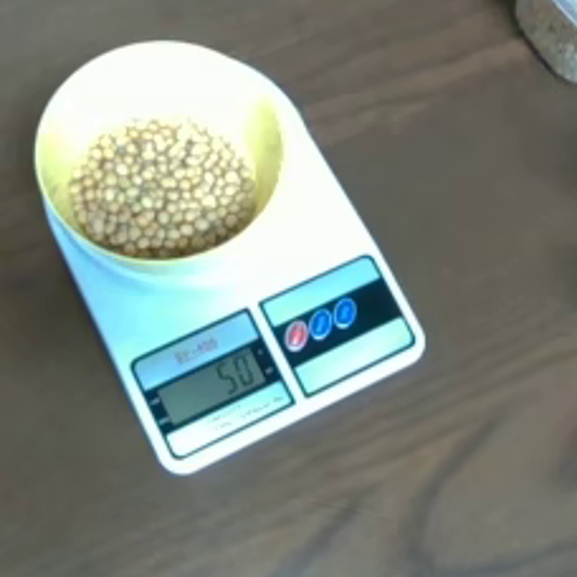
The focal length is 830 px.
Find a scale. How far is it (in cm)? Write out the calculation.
Location: (254, 330)
Edge pixels: (117, 50), (302, 419)
Apparent size = sqrt((302 - 117)**2 + (419 - 50)**2) = 413 px
Physical size ~ 20.4 cm
Depth = focal length * physical size / apparent size = 830 * 20.4 / 413 = 41.0 cm
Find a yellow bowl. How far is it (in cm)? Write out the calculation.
Location: (160, 79)
Edge pixels: (47, 110), (270, 199)
Apparent size = sqrt((270 - 47)**2 + (199 - 110)**2) = 240 px
Physical size ~ 11.7 cm
Depth = focal length * physical size / apparent size = 830 * 11.7 / 240 = 40.5 cm
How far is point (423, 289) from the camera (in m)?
0.46
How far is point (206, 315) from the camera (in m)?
0.42
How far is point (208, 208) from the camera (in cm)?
41.6
